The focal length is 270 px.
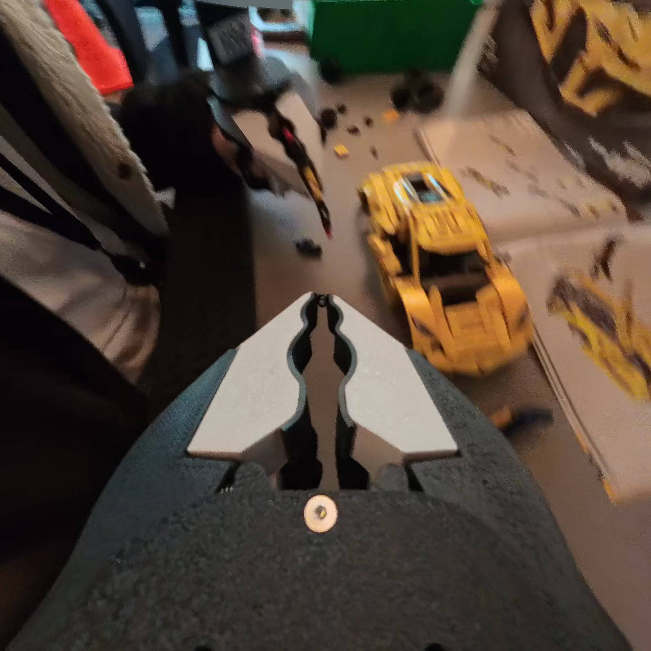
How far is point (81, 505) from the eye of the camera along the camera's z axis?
0.623ft

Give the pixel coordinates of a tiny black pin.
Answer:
[322,300]

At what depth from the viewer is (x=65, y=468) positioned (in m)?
0.182

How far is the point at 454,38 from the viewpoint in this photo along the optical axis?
482 millimetres

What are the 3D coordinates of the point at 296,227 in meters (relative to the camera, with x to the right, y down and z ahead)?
(-0.039, -0.133, 0.370)

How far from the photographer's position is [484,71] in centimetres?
51.1

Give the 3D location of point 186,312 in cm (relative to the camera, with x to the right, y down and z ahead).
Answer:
(-14.9, -1.4, 29.3)

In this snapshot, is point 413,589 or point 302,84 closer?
point 413,589

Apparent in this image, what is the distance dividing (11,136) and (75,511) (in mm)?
282

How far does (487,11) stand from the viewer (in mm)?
634

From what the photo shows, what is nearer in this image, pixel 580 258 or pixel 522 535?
pixel 522 535

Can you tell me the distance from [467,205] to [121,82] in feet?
8.275

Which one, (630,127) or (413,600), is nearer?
(413,600)

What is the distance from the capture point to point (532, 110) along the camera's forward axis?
1.492ft

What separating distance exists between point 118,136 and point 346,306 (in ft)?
0.938

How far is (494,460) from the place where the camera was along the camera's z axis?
2.43 inches

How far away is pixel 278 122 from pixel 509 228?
295mm

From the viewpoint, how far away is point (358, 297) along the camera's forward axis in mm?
322

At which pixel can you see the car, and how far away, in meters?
(447,267), 0.287 meters
